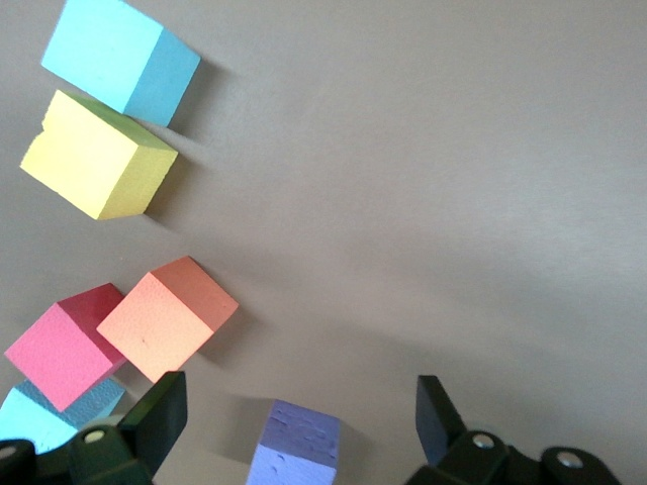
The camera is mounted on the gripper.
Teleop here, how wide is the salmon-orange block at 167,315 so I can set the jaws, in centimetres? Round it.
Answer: 8 centimetres
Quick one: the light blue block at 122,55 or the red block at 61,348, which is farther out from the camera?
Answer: the red block
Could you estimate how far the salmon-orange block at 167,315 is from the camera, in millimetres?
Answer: 265 millimetres
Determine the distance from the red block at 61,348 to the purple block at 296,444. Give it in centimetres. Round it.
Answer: 18 centimetres
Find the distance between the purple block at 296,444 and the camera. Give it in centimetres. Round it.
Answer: 29 centimetres
